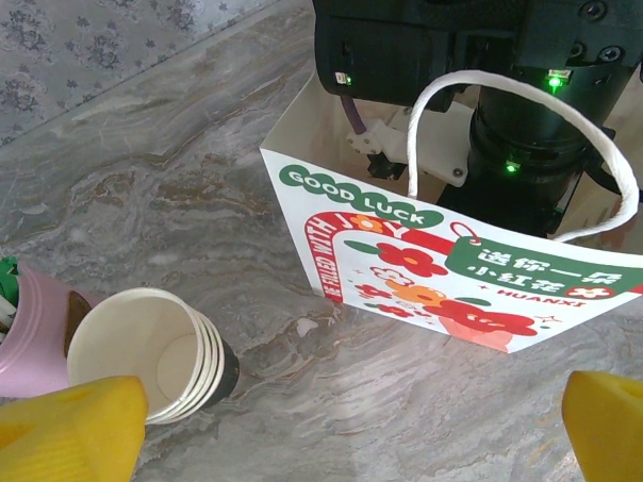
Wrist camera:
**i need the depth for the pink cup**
0.305m

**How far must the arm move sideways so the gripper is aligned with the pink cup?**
left 0.235m

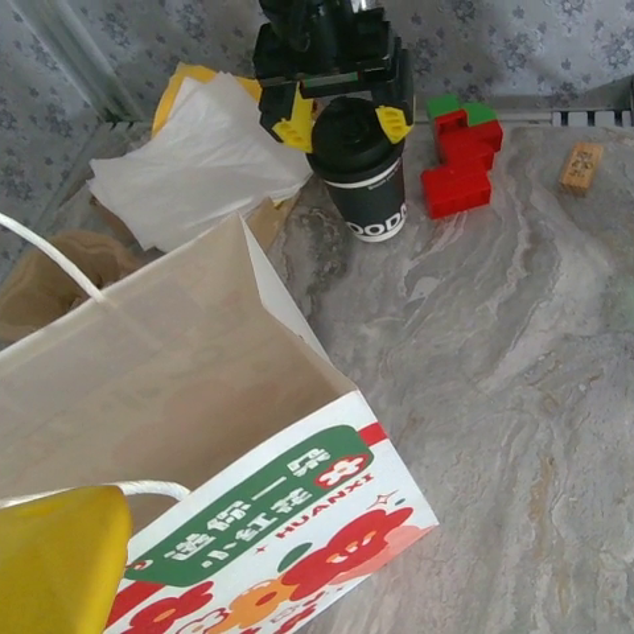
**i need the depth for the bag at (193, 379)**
0.291m

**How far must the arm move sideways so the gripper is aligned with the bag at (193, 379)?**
left 0.107m

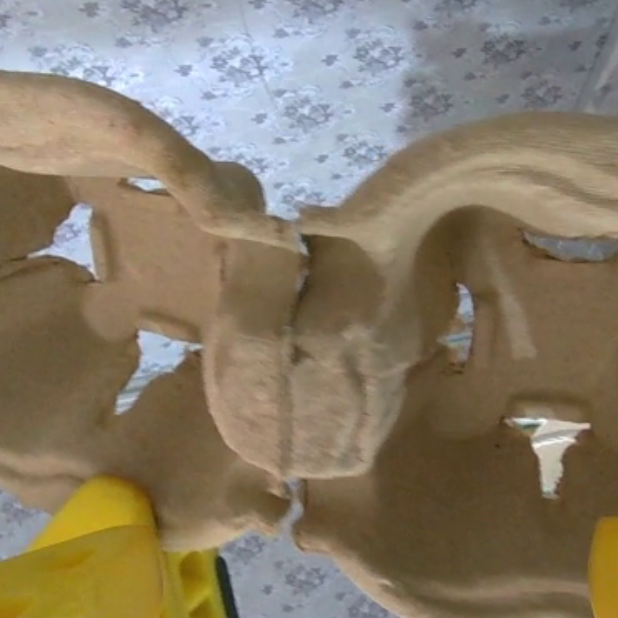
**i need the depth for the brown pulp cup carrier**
0.112m

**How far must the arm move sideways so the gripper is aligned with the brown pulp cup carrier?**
left 0.009m

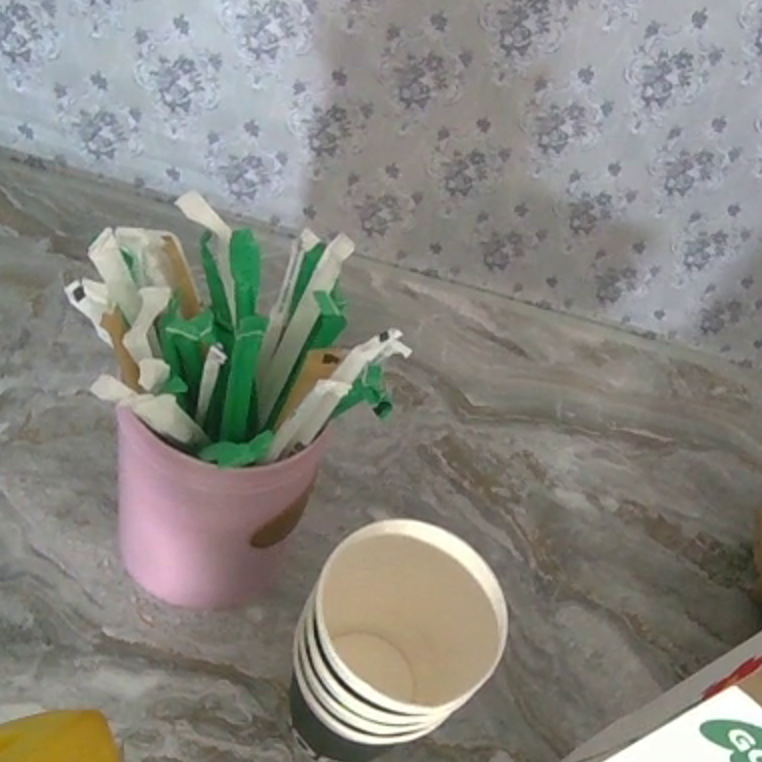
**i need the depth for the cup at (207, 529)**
0.401m

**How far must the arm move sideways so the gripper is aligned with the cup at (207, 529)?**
left 0.142m

